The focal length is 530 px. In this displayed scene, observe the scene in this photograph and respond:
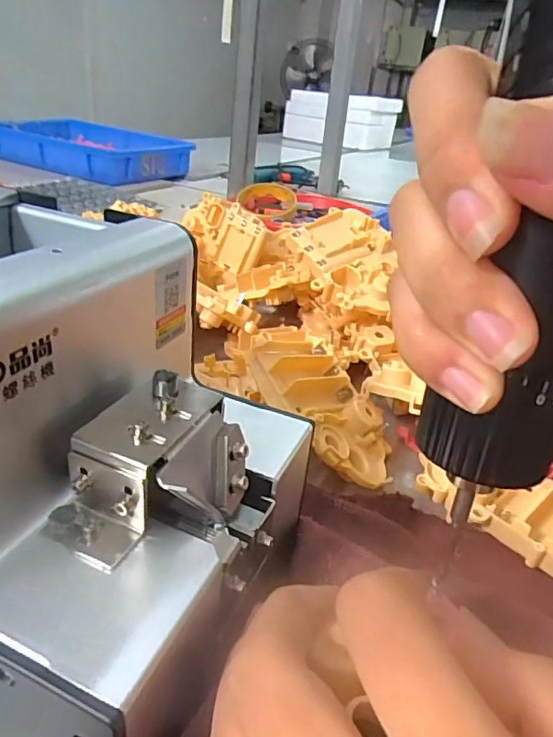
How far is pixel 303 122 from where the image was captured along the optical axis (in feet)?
7.215

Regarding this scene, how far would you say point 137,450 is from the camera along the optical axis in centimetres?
14.6

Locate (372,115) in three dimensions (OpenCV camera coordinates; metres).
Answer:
(0.376, -0.992, 2.096)

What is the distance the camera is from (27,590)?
0.129 metres

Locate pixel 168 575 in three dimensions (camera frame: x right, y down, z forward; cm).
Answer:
(-2.8, 5.4, 13.9)

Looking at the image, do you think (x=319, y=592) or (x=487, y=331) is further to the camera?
(x=319, y=592)

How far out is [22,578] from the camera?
13.1cm

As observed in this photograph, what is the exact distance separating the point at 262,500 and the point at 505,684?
83mm

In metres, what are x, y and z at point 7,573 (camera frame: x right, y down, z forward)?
(-0.067, 0.051, 0.131)

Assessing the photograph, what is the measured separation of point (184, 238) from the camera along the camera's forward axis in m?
0.193

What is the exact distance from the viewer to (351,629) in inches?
4.26

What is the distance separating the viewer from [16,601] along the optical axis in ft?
0.412

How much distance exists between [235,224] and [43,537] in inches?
15.63

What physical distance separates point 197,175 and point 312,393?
98.7 cm

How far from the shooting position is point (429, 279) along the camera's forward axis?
112 mm

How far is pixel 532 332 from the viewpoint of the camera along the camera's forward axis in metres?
0.103

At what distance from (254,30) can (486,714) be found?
2.708 ft

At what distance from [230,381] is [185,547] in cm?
20.3

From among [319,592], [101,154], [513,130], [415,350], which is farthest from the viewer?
[101,154]

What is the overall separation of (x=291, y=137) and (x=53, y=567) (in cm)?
232.2

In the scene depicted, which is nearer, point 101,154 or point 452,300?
point 452,300

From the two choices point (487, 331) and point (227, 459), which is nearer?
point (487, 331)

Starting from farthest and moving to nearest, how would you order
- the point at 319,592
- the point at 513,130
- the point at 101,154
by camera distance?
the point at 101,154
the point at 319,592
the point at 513,130
